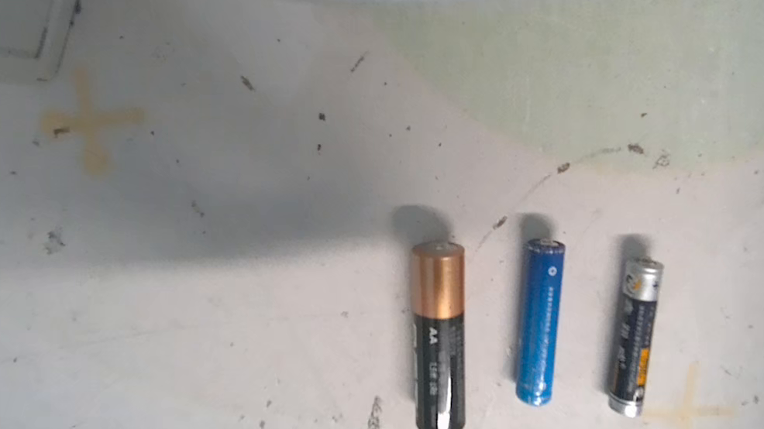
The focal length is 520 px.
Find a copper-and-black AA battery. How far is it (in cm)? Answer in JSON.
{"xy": [434, 257], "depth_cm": 13.3}
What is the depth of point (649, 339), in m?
0.15
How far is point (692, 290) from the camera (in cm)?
15.5
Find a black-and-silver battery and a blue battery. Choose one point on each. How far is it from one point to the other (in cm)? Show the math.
Black-and-silver battery: pixel (641, 270), depth ≈ 14.4 cm
Blue battery: pixel (542, 251), depth ≈ 13.9 cm
Difference across the image ≈ 2.9 cm
Depth difference = 14.4 - 13.9 = 0.5 cm
Total distance = √(difference across the image² + depth difference²) = √(2.9² + 0.5²) = 2.9 cm
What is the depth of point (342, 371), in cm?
14.7
